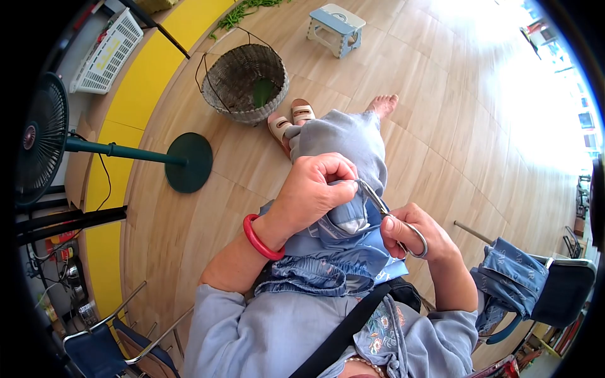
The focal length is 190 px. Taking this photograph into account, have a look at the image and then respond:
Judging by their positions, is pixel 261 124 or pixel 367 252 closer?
pixel 367 252

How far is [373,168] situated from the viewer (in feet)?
0.889

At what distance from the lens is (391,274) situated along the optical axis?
34.0 centimetres

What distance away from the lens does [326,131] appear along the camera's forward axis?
277 mm

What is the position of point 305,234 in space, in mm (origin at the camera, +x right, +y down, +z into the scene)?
(-9, 48, 282)

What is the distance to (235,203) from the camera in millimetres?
857

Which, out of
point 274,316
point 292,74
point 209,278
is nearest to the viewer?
point 274,316

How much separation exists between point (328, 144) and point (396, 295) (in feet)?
1.016

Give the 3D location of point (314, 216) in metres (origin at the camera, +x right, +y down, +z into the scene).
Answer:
(0.003, 0.016, 0.204)

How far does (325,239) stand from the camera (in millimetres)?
265

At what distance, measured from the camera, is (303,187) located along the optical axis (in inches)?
7.85

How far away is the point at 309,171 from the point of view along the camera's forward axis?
0.661 feet

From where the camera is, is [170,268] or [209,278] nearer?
[209,278]

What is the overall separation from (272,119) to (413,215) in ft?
2.482

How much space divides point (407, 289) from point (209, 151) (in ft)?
3.052

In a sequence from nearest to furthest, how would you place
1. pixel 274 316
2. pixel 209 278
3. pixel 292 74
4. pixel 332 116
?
pixel 274 316
pixel 209 278
pixel 332 116
pixel 292 74

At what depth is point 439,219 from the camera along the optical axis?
875 millimetres

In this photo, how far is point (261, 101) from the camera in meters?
0.797

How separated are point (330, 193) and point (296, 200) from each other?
0.117ft

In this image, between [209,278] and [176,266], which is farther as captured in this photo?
[176,266]

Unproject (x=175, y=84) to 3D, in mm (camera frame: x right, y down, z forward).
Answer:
(-828, -709, 786)

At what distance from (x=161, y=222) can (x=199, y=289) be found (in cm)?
91.5

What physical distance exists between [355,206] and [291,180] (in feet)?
0.273
